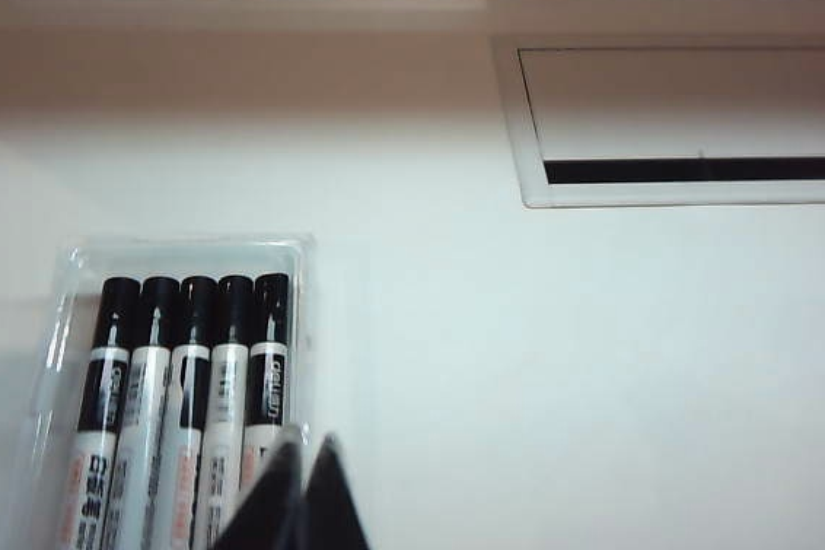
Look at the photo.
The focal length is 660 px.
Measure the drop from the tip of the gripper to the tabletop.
The tips are 0.179 meters up.
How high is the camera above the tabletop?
The camera is at 0.280 meters.
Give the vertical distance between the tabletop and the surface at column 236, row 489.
Its height is 0.017 meters.
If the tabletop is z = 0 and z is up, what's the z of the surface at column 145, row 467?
Its height is 0.017 meters.
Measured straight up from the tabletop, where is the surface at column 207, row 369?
It's 0.016 meters up.
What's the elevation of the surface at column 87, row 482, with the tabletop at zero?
It's 0.018 meters up.
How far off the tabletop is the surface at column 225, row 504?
It's 0.017 meters up.
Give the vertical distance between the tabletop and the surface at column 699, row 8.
Its height is 0.000 meters.
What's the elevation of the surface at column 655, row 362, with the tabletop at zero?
It's 0.000 meters up.
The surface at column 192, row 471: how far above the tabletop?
It's 0.017 meters up.
